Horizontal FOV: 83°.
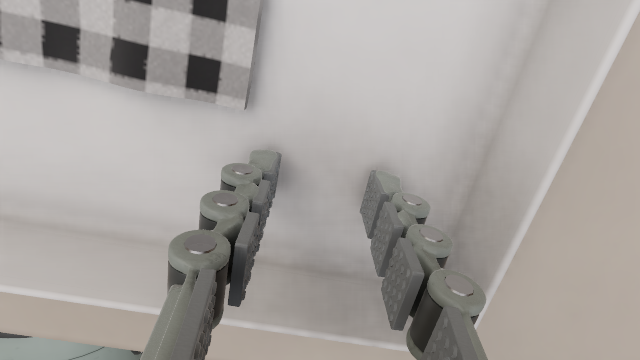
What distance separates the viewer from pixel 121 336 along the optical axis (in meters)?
0.22

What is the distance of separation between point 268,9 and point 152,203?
10.5cm

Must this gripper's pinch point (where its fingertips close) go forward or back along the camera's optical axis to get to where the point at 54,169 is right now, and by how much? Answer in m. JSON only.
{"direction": "forward", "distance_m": 0.020}

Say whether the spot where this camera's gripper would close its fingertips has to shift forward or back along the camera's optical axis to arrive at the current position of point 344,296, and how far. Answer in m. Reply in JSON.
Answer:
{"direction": "forward", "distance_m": 0.024}

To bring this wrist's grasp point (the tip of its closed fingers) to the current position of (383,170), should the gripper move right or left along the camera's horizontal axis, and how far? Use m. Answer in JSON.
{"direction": "right", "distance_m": 0.029}

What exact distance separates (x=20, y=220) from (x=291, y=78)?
14.8cm

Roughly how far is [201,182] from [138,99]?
45 mm

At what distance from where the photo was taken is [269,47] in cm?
14.7

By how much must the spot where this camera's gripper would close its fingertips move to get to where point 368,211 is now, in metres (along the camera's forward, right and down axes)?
(0.005, 0.020, 0.004)

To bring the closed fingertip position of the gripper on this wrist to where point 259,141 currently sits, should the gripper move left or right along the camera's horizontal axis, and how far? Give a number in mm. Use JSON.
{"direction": "left", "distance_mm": 28}

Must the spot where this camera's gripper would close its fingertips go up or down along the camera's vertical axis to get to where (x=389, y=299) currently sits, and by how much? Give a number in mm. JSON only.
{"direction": "down", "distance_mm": 27}

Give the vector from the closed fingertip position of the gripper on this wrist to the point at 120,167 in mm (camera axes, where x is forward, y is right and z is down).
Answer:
(19, -94, -15)

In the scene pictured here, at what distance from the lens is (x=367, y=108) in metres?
0.16

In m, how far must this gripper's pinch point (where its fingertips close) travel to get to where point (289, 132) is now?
0.04

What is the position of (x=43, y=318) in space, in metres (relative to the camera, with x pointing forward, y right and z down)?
(0.212, -0.162, 0.081)

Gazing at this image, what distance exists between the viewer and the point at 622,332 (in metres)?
0.22

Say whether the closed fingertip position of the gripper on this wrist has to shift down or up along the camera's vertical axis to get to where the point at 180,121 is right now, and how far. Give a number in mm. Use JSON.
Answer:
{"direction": "up", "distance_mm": 35}

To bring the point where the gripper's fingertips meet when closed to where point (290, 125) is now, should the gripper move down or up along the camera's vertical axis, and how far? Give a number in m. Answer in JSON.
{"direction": "up", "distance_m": 0.034}

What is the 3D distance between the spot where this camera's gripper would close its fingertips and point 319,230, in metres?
0.04

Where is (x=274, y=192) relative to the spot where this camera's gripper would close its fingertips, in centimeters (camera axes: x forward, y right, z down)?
(1.6, -2.2, -0.4)
